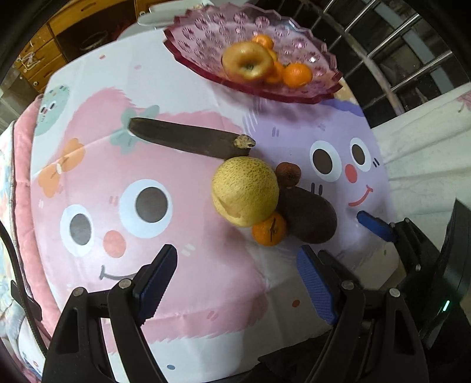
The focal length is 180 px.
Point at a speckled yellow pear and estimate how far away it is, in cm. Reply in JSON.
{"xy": [246, 192], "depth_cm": 14.6}
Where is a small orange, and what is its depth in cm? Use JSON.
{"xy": [296, 75], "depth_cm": 19.4}
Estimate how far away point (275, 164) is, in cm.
23.4
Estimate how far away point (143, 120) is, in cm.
16.2
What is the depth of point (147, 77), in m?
0.212
